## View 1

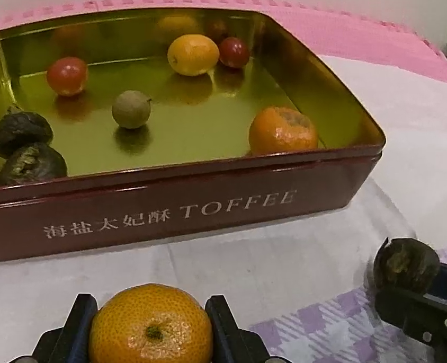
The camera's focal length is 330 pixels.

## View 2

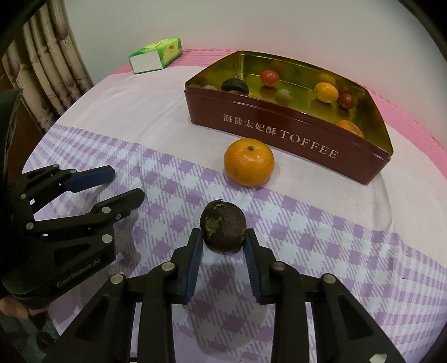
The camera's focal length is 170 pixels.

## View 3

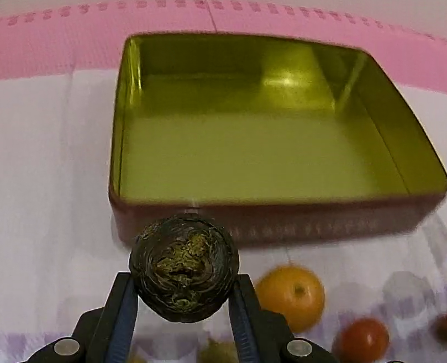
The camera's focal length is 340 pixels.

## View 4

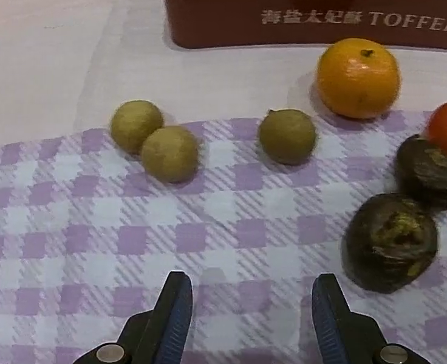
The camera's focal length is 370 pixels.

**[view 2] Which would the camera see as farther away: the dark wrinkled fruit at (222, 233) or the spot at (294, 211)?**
The spot at (294, 211)

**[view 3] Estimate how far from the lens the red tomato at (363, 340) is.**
165 millimetres

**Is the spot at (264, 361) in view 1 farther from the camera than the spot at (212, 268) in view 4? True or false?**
False

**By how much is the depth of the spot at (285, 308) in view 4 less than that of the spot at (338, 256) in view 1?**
33 millimetres

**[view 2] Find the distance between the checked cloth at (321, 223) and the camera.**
127 millimetres

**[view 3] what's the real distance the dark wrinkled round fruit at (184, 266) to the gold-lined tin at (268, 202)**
82 millimetres

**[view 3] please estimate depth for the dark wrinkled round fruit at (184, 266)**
106 millimetres

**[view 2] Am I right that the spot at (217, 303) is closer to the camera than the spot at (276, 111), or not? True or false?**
True

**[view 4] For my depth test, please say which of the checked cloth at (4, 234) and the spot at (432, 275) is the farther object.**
The checked cloth at (4, 234)

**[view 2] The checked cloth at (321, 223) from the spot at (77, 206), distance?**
259 millimetres

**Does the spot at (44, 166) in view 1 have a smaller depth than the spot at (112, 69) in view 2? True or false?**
True

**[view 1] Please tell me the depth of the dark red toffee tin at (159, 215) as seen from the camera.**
140 millimetres

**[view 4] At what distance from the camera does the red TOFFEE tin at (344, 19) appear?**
186 millimetres

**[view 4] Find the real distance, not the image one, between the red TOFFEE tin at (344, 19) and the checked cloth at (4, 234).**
211 millimetres

